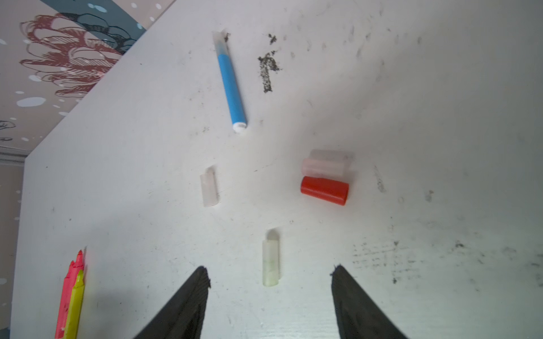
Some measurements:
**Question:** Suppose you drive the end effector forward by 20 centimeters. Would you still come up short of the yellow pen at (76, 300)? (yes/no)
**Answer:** no

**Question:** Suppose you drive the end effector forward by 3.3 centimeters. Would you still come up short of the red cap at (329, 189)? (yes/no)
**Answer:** yes

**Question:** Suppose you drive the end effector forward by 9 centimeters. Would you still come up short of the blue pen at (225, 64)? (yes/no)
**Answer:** yes

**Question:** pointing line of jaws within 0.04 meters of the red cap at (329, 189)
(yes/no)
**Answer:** no

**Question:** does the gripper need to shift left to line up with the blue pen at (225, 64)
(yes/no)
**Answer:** yes

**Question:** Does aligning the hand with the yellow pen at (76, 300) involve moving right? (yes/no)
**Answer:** no

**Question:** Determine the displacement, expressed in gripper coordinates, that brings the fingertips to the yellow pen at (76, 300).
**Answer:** left by 33.1 centimeters / down by 25.2 centimeters / forward by 13.7 centimeters

